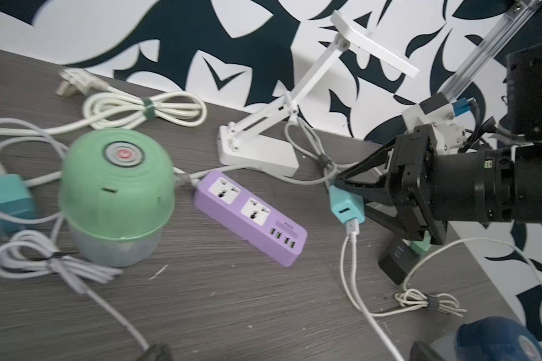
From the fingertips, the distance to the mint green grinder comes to 179 millimetres.
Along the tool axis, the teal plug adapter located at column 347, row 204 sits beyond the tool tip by 193 millimetres.
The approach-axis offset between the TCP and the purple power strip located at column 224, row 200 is 254 millimetres.
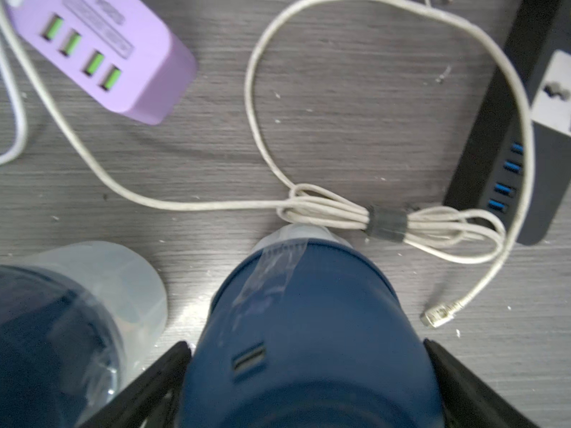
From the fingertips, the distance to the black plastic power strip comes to 190 millimetres.
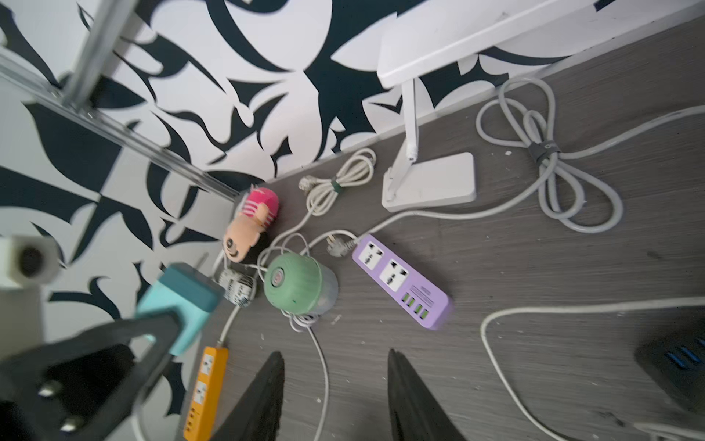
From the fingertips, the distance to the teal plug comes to 120 millimetres.
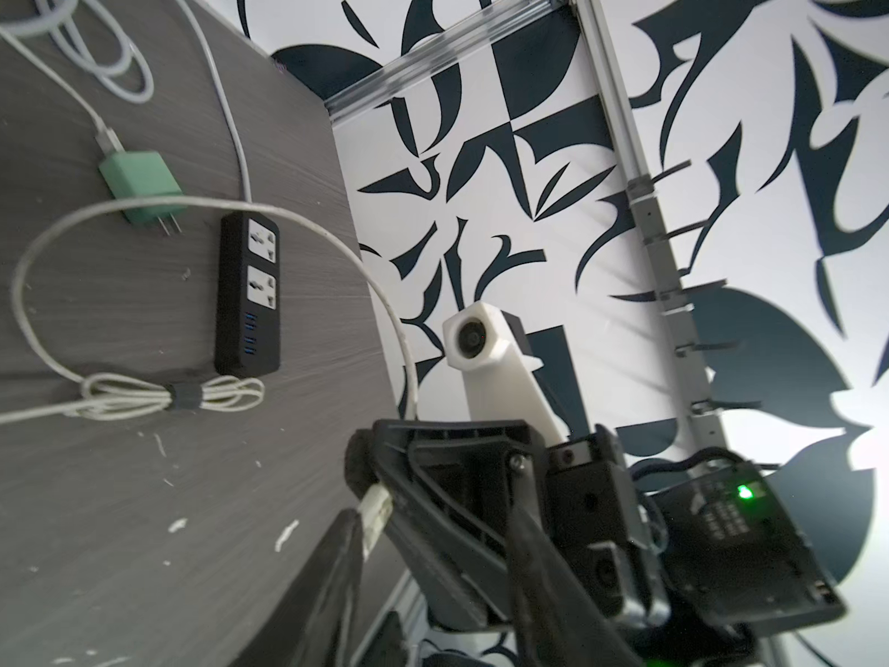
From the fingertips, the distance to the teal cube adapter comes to 333 millimetres.
